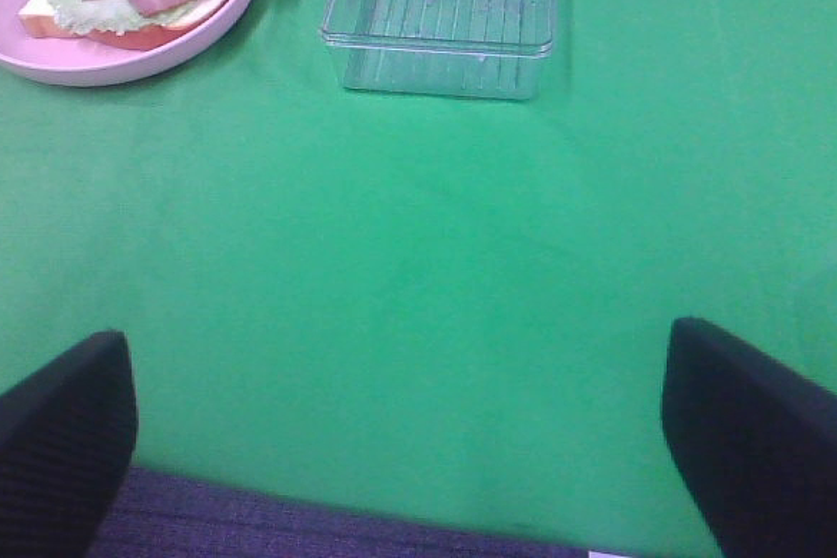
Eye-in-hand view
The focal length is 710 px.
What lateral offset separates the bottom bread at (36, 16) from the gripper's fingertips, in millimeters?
214 mm left

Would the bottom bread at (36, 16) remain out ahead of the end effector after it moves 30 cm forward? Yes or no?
yes

